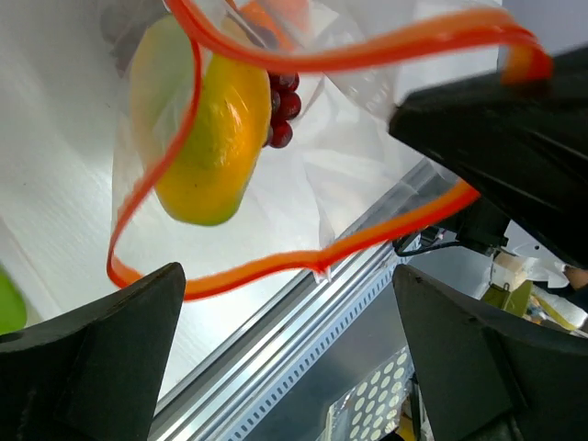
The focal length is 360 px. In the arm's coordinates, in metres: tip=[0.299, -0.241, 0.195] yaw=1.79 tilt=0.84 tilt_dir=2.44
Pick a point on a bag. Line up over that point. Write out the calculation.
Bag: pixel (219, 204)
Going straight down, the gripper lands at: (211, 223)
Gap right in the image ≈ 0.003 m
Gap up in the image ≈ 0.012 m
Image right, in the arm's axes = (cos(yaw), sin(yaw)) = (cos(1.79), sin(1.79)) = (-0.217, 0.976)
Image up, in the arm's axes = (-sin(yaw), cos(yaw)) = (-0.976, -0.217)
Move = gap right × image right + gap up × image up = 0.003 × (-0.217, 0.976) + 0.012 × (-0.976, -0.217) = (-0.012, 0.000) m
New position = tip + move = (0.299, -0.241) + (-0.012, 0.000) = (0.287, -0.241) m
Length of the move = √((-0.012)² + 0.000²) = 0.012 m
Lined up to begin with (within 0.02 m)? 0.012 < 0.02, so yes
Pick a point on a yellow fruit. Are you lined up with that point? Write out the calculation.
Yellow fruit: pixel (200, 188)
Going straight down, the gripper lands at: (211, 223)
Gap right in the image ≈ -0.007 m
Gap up in the image ≈ 0.023 m
Image right, in the arm's axes = (cos(yaw), sin(yaw)) = (cos(1.79), sin(1.79)) = (-0.217, 0.976)
Image up, in the arm's axes = (-sin(yaw), cos(yaw)) = (-0.976, -0.217)
Move = gap right × image right + gap up × image up = -0.007 × (-0.217, 0.976) + 0.023 × (-0.976, -0.217) = (-0.021, -0.012) m
New position = tip + move = (0.299, -0.241) + (-0.021, -0.012) = (0.278, -0.253) m
Length of the move = √((-0.021)² + (-0.012)²) = 0.024 m
Lined up (within 0.02 m)? 0.024 ≥ 0.02, so no
